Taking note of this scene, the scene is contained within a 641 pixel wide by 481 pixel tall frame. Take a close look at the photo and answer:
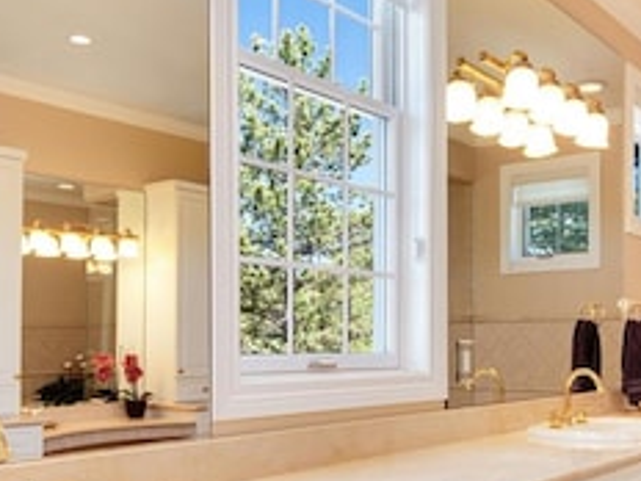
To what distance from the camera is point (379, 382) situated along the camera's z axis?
2.16 m

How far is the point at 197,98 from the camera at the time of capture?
1830mm

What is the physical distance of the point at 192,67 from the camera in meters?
1.83

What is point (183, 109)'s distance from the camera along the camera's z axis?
180 centimetres

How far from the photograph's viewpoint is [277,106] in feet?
6.68

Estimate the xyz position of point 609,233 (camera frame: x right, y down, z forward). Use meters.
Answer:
(1.18, -0.03, 3.14)

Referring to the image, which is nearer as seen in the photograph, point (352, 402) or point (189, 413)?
point (189, 413)

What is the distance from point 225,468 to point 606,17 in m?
2.54

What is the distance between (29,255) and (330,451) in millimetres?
832

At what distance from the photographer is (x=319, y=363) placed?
6.74 ft

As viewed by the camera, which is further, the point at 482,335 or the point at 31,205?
the point at 482,335

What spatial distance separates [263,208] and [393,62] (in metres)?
0.69

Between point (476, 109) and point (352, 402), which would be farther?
point (476, 109)

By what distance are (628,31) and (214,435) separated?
270 centimetres

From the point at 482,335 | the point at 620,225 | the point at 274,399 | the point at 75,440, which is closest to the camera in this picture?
the point at 75,440

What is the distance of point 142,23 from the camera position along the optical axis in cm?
176

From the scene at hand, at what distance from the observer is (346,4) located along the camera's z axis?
89.2 inches

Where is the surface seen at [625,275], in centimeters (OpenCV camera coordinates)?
(129, 14, 322)

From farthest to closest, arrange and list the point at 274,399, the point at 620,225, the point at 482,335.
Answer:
the point at 620,225, the point at 482,335, the point at 274,399

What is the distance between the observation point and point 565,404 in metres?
2.68

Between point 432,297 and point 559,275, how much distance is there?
0.81 m

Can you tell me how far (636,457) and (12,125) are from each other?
1.65 metres

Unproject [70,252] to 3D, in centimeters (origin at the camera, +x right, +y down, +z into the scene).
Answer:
(-43, 3, 158)
